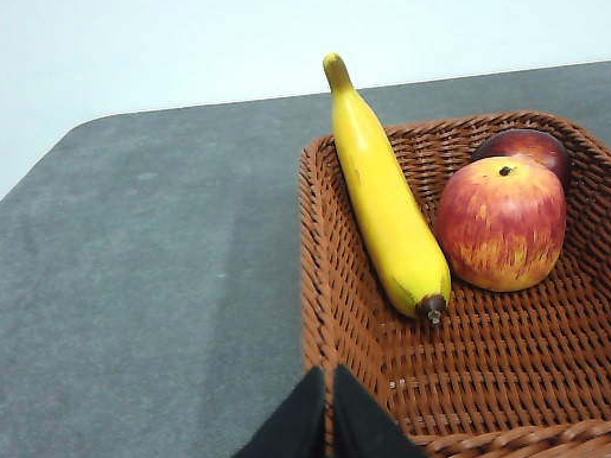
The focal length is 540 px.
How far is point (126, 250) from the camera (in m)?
0.411
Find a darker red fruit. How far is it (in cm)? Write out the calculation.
Location: (526, 147)
Edges: (488, 139), (567, 164)
Apparent span = √((567 − 488)² + (164 − 139)²) = 83 px
Physical span ≈ 5.1 cm
Distance from the camera = focal length × physical span ÷ apparent span = 540 × 5.1 ÷ 83 = 33.2 cm
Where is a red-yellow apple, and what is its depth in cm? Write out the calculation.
Location: (501, 222)
Edges: (499, 157), (499, 291)
Apparent span = 291 − 157 = 134 px
Physical span ≈ 7.5 cm
Distance from the camera = focal length × physical span ÷ apparent span = 540 × 7.5 ÷ 134 = 30.2 cm
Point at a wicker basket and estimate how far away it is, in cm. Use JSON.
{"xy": [605, 428], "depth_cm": 17.5}
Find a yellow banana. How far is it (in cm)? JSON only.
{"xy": [390, 204], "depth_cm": 32.1}
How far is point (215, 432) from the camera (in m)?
0.261
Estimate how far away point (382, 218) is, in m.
0.315
